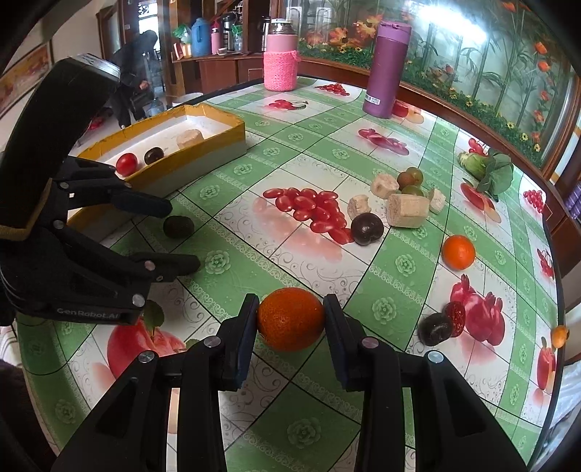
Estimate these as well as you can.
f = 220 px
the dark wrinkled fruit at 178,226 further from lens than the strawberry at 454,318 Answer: Yes.
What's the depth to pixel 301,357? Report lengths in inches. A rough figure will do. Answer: 5 in.
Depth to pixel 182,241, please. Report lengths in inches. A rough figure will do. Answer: 7 in.
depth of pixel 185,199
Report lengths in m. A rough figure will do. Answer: 0.21 m.
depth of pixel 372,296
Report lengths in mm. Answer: 156 mm.
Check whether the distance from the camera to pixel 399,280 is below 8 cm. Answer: No.
